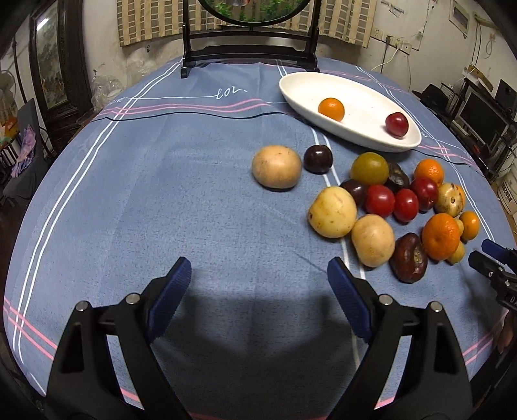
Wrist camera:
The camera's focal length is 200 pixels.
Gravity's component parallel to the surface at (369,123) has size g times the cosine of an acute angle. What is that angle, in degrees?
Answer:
90
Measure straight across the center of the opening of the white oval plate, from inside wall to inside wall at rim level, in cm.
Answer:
24
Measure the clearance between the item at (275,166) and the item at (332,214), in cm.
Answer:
3
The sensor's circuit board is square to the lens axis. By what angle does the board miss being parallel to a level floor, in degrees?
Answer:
35
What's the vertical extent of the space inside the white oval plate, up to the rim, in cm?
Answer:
3
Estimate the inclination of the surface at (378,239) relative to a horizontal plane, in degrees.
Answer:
30
